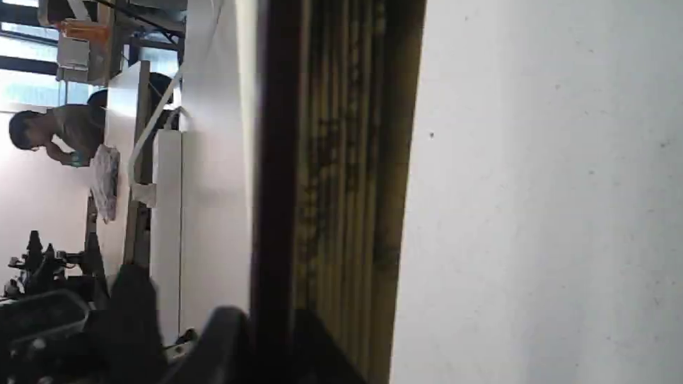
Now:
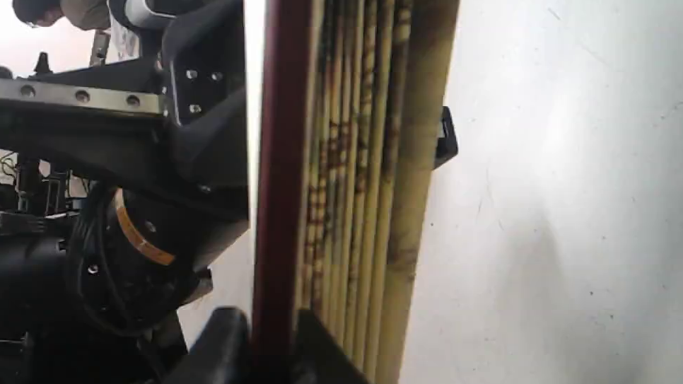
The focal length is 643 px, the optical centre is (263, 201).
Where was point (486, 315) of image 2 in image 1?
out of view
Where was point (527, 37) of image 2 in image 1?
hidden
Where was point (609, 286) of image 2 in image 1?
hidden
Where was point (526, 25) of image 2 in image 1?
hidden
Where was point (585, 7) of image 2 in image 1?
hidden
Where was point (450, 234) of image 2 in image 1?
hidden
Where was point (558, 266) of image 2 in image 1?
hidden
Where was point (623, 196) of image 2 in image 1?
hidden
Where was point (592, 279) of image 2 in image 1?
hidden
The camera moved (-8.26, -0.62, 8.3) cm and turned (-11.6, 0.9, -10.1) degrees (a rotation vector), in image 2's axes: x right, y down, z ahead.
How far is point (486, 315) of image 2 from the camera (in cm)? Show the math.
Match in image 1: out of view, so can't triangulate
Depth by eye ≈ 29.6 cm
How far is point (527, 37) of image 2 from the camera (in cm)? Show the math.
Match in image 1: hidden, so can't triangulate
Depth by eye ≈ 30.3 cm
